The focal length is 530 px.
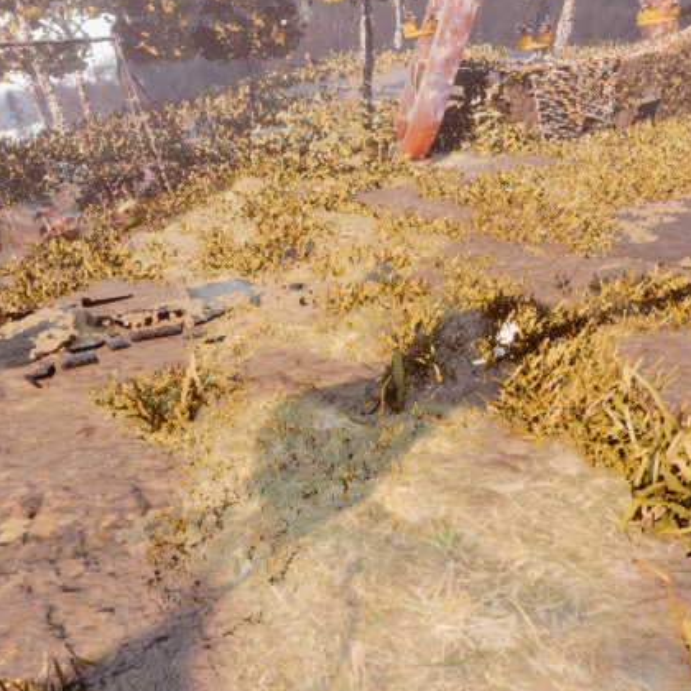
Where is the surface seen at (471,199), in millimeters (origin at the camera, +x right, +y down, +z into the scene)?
(3764, -4317, 16926)

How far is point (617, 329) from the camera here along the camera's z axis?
8.24 m

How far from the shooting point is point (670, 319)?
8401 mm

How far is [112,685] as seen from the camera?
12.3 ft

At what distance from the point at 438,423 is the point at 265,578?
3.12 metres

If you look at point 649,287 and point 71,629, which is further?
point 649,287

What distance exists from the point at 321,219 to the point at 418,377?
9362 mm

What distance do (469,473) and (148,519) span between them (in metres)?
3.59

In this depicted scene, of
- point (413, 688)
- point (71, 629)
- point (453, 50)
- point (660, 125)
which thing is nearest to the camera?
point (413, 688)

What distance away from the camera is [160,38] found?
50.5 metres

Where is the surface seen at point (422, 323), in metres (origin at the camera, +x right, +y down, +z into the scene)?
(1.34, -0.34, 9.63)

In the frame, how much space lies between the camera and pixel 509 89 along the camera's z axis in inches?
1062

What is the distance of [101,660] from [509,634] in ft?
10.5

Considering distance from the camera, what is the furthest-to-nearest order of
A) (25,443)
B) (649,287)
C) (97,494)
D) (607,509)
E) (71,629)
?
(649,287) → (25,443) → (97,494) → (607,509) → (71,629)

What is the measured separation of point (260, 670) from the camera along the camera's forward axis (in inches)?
152

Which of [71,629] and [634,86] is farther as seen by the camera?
[634,86]

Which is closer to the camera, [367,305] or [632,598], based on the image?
[632,598]

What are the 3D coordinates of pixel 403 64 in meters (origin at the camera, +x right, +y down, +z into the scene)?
(6.72, -33.35, 68.35)

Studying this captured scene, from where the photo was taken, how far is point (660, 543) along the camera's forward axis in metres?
4.83

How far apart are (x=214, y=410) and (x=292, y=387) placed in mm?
1239

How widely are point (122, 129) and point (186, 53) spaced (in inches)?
388

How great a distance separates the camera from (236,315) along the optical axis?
1064 centimetres

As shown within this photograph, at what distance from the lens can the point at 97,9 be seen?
56.2 m
